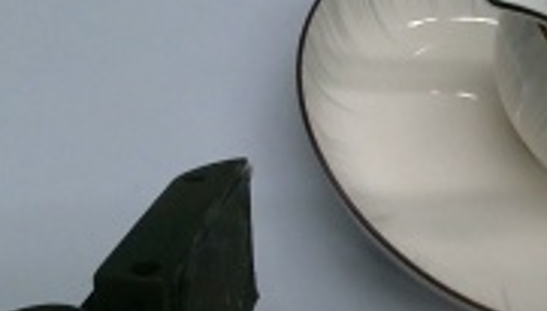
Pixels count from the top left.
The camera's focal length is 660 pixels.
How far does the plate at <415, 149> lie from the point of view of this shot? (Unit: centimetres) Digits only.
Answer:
24.5
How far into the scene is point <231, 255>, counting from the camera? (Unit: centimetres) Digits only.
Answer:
9.4
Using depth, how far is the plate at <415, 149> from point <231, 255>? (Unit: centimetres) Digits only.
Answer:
16.3
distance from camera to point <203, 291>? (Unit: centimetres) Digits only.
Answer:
8.3
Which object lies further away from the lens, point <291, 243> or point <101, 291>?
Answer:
point <291, 243>
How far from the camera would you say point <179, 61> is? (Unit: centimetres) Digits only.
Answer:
26.4
